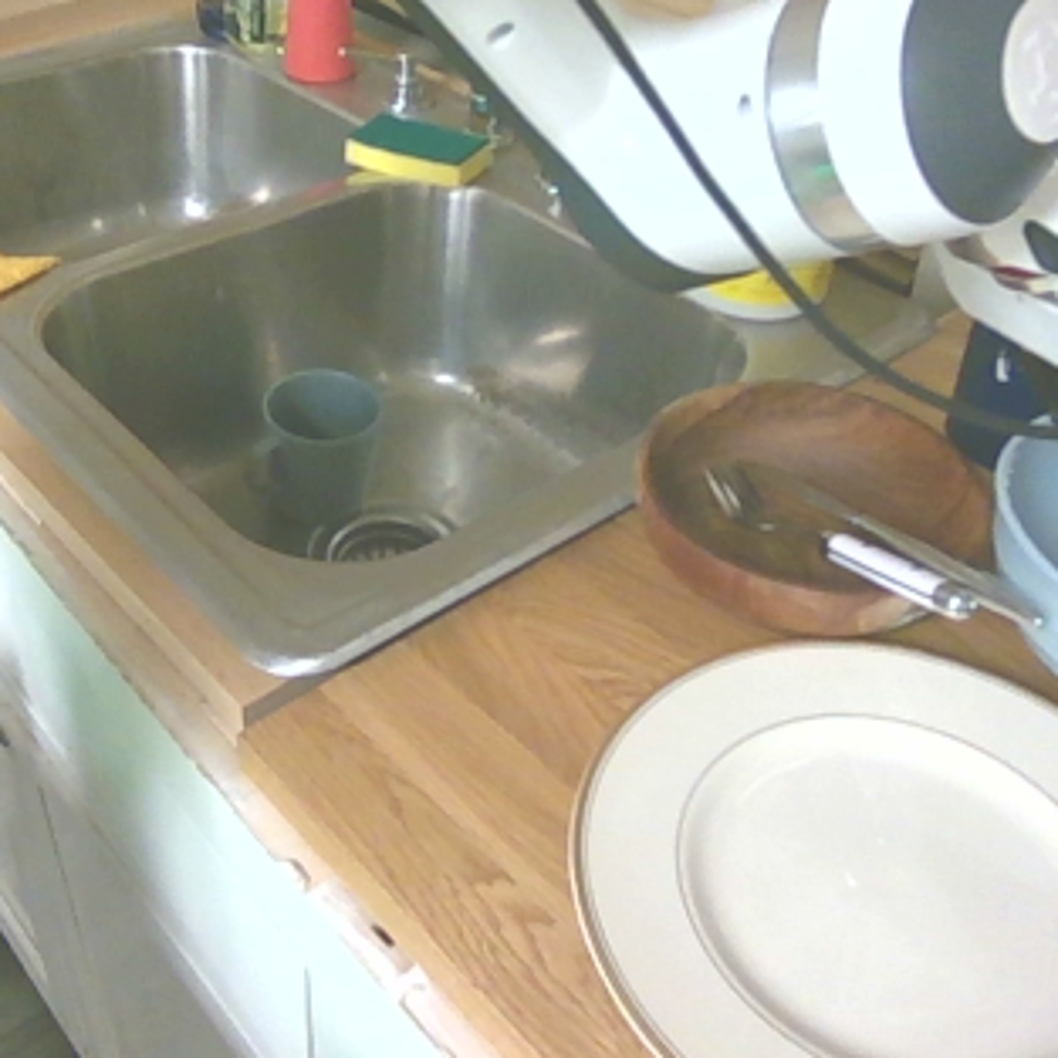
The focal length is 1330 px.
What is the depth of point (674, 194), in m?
0.477
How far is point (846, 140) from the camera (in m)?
0.418
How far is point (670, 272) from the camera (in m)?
0.515
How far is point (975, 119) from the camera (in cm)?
40.4
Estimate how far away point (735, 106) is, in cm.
44.7
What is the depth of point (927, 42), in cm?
40.1
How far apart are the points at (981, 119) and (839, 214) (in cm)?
5.2
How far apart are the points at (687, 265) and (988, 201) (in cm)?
11.4
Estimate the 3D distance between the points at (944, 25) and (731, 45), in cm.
7.4
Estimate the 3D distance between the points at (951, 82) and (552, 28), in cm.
13.2
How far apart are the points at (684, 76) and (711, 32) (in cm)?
1.9
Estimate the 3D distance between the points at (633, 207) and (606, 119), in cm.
3.4
